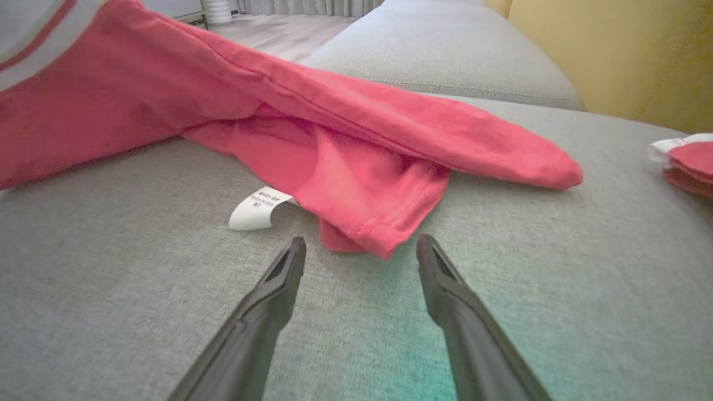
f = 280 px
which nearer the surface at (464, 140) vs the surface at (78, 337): the surface at (78, 337)
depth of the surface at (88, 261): 139 mm
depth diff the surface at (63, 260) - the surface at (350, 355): 29 mm
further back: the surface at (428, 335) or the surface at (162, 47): the surface at (162, 47)
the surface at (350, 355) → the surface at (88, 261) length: 145 mm
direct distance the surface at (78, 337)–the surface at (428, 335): 153 mm
